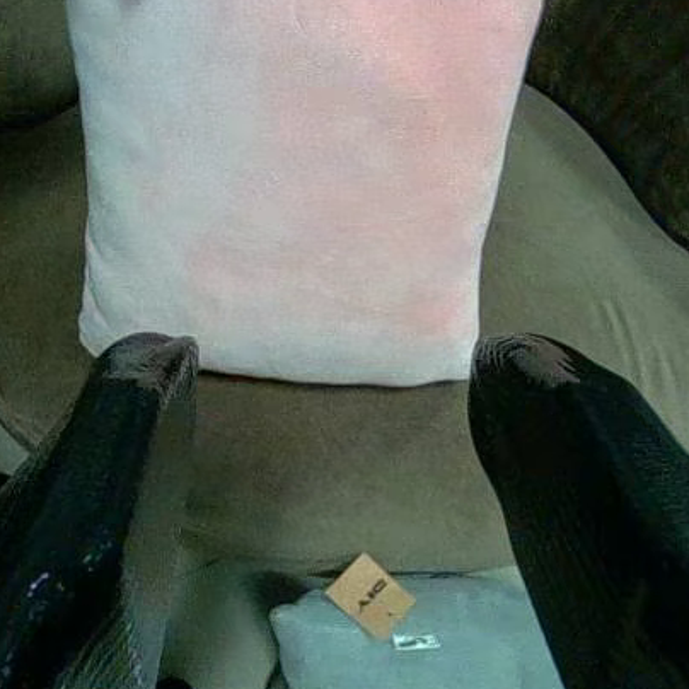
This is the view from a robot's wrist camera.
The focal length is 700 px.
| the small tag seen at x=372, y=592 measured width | 4.4 cm |
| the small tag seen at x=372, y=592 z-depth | 44.6 cm |
